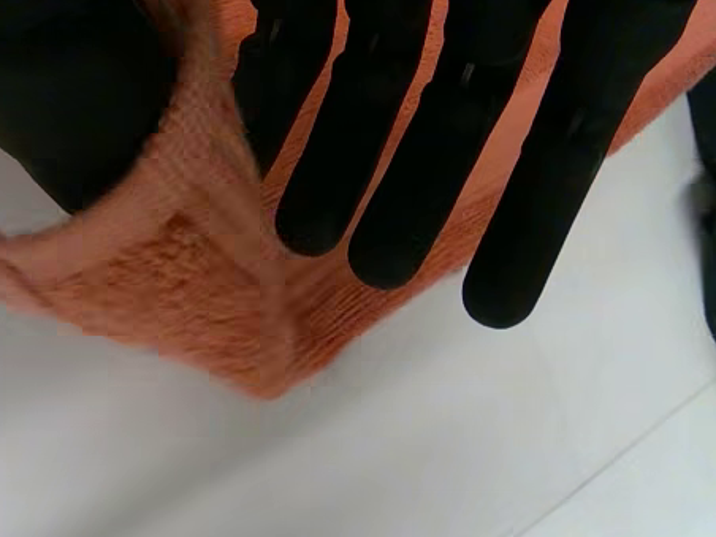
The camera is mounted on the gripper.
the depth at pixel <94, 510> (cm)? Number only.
16.7

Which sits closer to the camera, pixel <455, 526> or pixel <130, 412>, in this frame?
pixel <130, 412>

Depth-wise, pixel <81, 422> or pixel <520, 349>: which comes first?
pixel <81, 422>

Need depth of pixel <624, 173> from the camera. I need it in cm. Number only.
28.9

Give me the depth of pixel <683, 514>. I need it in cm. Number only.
29.5

